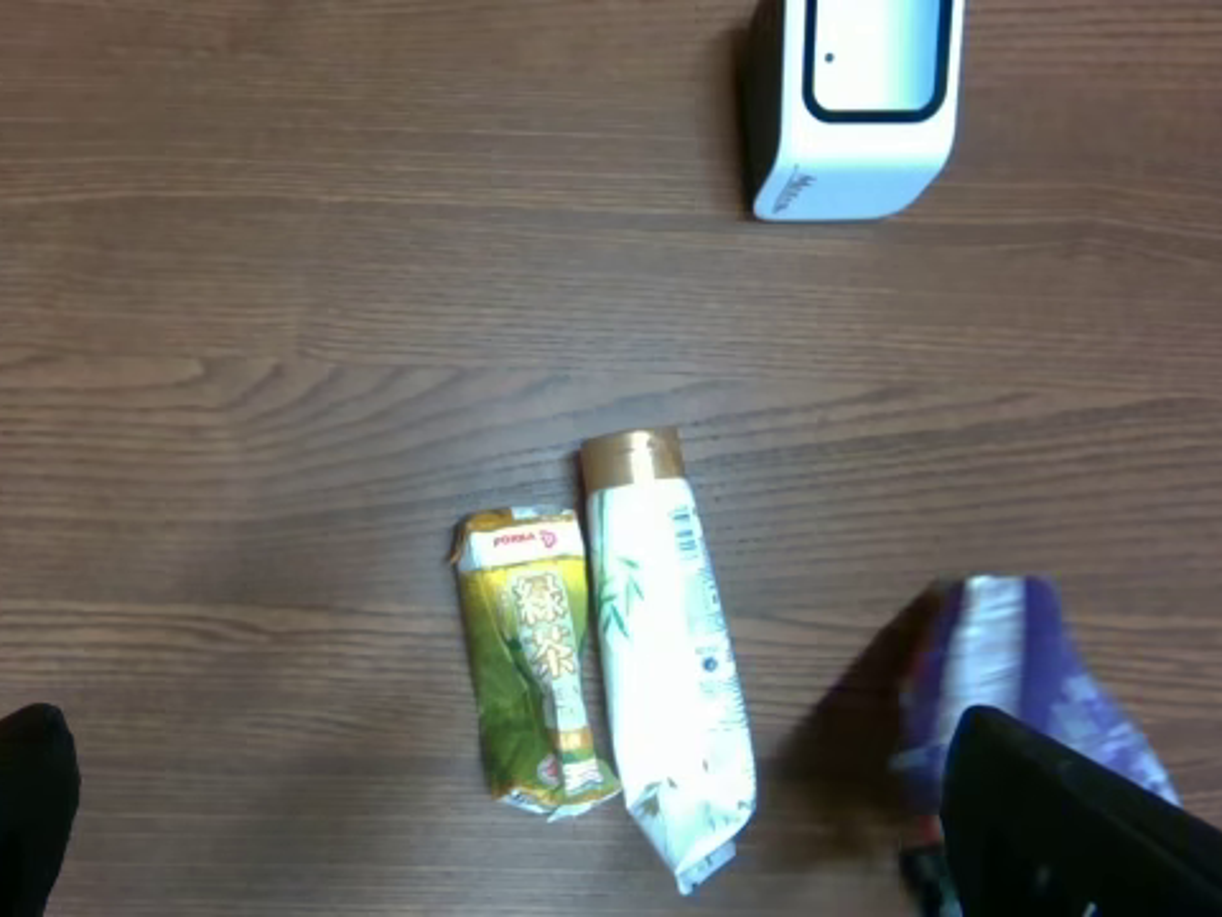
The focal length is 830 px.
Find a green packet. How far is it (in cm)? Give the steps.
Pixel: (523, 548)
Endpoints: (512, 510), (557, 818)
Span in the image = √((557 − 512)² + (818 − 510)²) = 311 px
Actual span ≈ 13.5 cm
Depth = focal length × actual span / span in the image = 830 × 13.5 / 311 = 36.0 cm
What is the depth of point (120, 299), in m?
0.421
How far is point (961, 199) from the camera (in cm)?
46.6
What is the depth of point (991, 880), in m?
0.080
